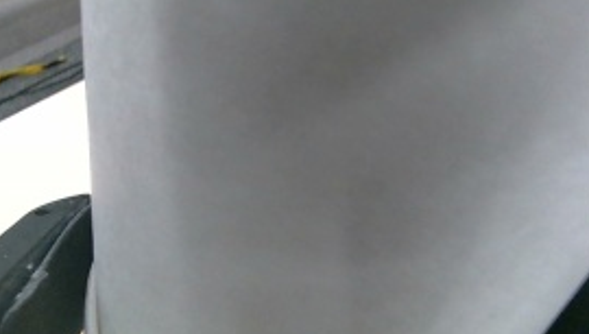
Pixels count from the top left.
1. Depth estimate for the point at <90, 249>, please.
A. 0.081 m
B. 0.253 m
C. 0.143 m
A.
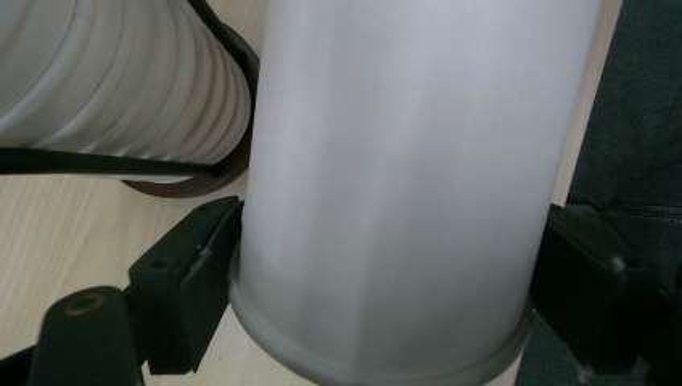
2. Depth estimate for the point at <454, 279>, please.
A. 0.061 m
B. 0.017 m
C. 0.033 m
A.
